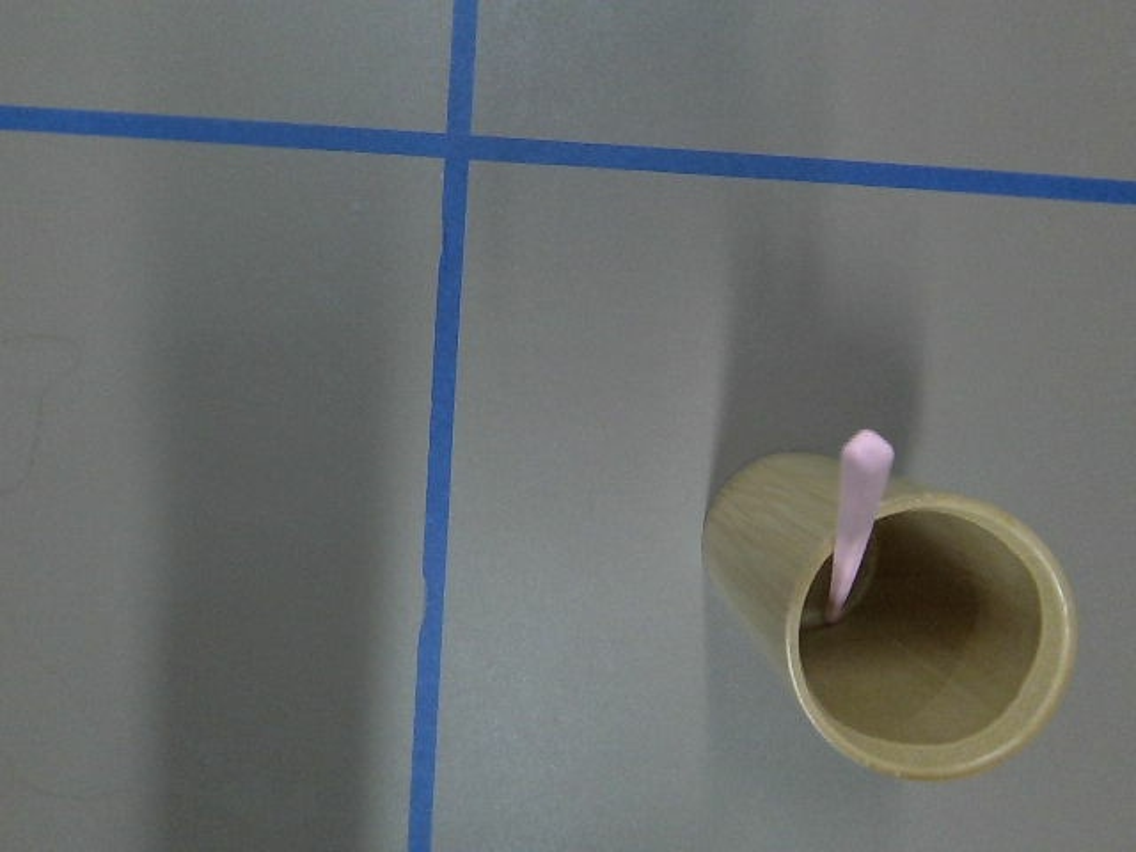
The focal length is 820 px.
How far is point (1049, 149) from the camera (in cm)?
35.2
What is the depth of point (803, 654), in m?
0.323
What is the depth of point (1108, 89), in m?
0.351
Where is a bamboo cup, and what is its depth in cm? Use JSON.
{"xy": [945, 666], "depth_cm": 27.3}
